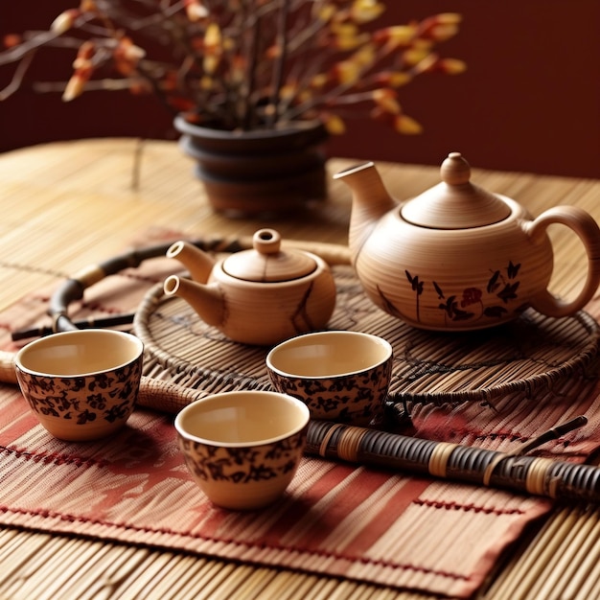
Held next to each other, which is bigger, the cup rim at column 248, row 443 or the dark ceramic vase at column 259, row 166?
Answer:
dark ceramic vase
What's the camera's distance to the teapot lid at column 455, row 200, in millimeters? Leave out the unit.
Answer:
993
Tell me the width of the teapot lid at column 455, row 200 in the real world. Use millimeters. Leave out the unit.
Answer:
62
What's the minimum gripper opening that fits around the ceramic tea cup at column 242, row 446, in millimeters? Leave out the unit.
Answer:
64
How far does the small teapot at column 255, row 288 extend at its longest, in millimeters? Leave out the unit.
Answer:
106
